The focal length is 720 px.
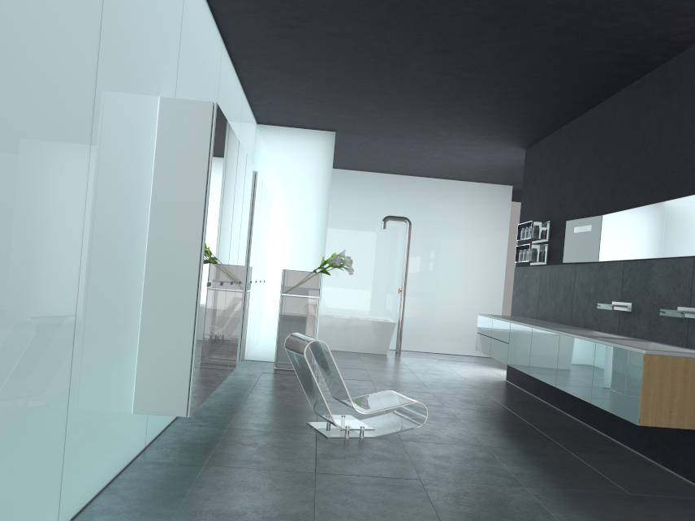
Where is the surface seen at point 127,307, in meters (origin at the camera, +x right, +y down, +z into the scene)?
(-1.42, 0.30, 4.68)

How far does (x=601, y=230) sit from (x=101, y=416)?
5.91 metres

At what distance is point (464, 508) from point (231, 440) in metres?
2.21

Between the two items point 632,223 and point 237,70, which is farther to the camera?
point 237,70

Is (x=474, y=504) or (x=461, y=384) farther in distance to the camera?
(x=461, y=384)

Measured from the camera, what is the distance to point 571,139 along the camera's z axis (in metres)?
9.54

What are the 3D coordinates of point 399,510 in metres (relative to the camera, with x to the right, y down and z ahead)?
(0.32, 1.57, 4.46)

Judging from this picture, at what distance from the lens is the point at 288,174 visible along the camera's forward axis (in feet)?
38.0

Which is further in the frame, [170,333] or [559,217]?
[559,217]

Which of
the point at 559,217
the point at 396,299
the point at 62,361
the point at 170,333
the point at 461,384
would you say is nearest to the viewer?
the point at 62,361

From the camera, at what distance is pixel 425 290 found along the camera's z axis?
15482 mm

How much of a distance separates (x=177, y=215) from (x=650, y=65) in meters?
4.92

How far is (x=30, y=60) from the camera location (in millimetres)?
2932

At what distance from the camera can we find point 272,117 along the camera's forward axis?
1107 centimetres

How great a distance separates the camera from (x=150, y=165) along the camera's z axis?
4996 mm

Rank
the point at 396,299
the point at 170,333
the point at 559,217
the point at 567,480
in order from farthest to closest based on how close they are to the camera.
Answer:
the point at 396,299 → the point at 559,217 → the point at 567,480 → the point at 170,333

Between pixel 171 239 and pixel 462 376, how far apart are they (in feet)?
25.1

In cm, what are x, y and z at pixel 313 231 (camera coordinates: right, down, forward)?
(-54, -46, 1159)

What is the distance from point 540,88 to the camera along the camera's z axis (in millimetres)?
8212

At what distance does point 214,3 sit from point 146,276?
113 inches

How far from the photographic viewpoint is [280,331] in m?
10.7

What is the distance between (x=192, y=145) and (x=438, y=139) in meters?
7.02

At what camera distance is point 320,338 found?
14.2m
